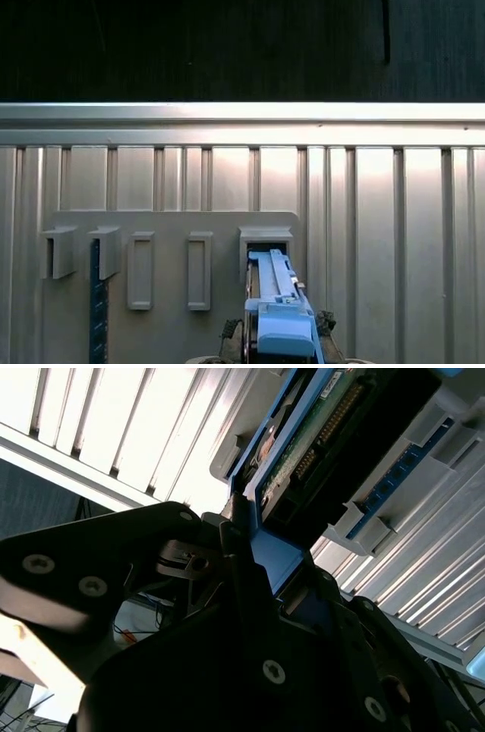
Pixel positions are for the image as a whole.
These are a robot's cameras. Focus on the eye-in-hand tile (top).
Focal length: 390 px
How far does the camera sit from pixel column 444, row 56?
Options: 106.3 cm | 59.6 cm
106.3 cm
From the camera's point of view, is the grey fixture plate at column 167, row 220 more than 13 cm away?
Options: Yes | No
Yes
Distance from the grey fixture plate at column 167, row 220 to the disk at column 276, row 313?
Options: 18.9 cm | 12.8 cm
18.9 cm
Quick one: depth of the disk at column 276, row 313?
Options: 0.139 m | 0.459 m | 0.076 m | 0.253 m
0.139 m
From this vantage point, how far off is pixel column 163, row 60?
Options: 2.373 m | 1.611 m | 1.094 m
1.094 m
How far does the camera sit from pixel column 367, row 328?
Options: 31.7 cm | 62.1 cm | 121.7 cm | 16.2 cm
31.7 cm
